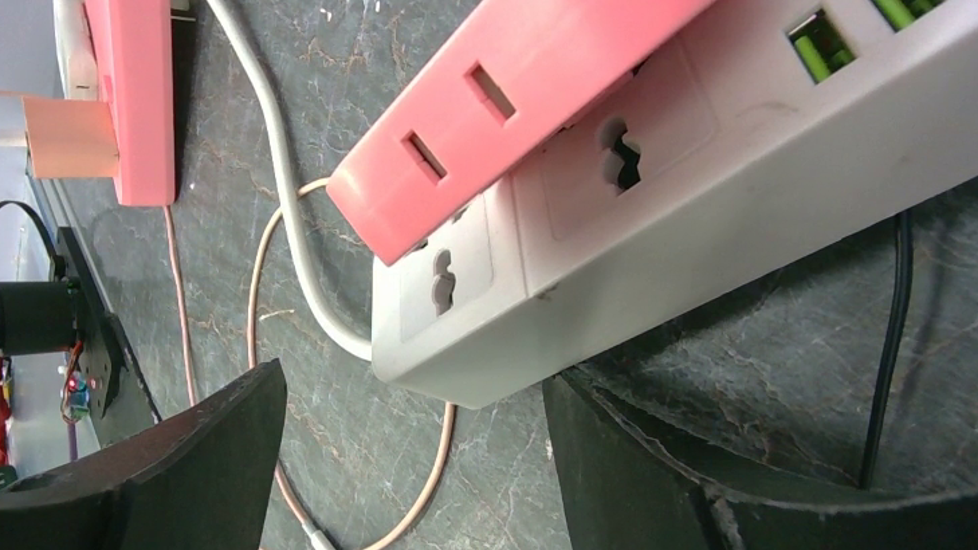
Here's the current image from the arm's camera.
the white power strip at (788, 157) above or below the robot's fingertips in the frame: above
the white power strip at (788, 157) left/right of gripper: right
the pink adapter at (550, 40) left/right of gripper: right
